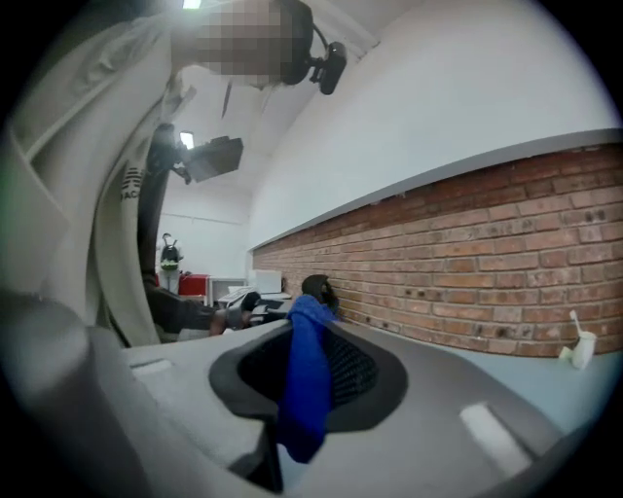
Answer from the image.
The blue fabric at x=307, y=362 lies at roughly 0.084 m from the camera.
Of the spot at pixel x=244, y=177 and the spot at pixel x=421, y=211, the one in front from the camera's view is the spot at pixel x=421, y=211.
Given the spot at pixel x=322, y=273 and the spot at pixel x=398, y=347, the farther one from the lens is the spot at pixel x=322, y=273.
The spot at pixel x=275, y=240 is at a depth of 2.029 m.
The spot at pixel x=298, y=159 lies at a distance from the blue fabric at x=307, y=362 of about 1.545 m.
From where the picture was taken, the spot at pixel x=352, y=160 is about 0.718 m away.
The direct distance between the spot at pixel x=244, y=177 and the spot at pixel x=352, y=160 works out to 3.080 m.
Taking depth into account, the spot at pixel x=421, y=211 and the spot at pixel x=398, y=347 are 0.679 m apart.
